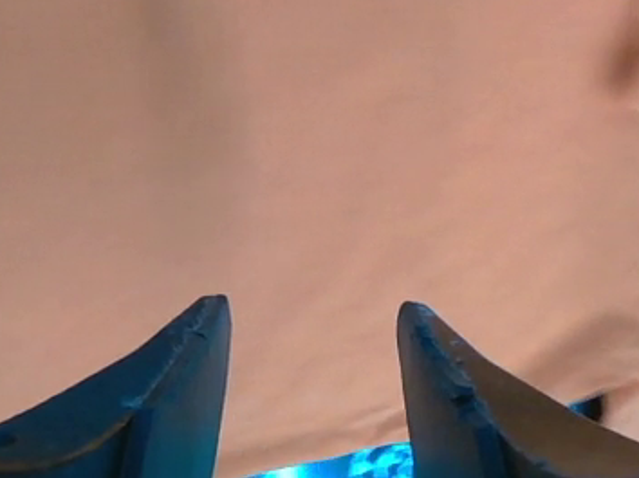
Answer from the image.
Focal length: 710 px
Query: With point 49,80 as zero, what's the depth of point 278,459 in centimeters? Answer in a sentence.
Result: It's 7.7 centimetres deeper.
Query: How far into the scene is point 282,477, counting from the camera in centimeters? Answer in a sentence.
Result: Its depth is about 28.7 centimetres.
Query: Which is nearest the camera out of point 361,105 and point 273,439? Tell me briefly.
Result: Point 361,105.
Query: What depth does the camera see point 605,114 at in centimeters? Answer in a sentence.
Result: Point 605,114 sits about 26.0 centimetres away.
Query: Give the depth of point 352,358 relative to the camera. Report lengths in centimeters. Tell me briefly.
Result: Looks like 27.3 centimetres.
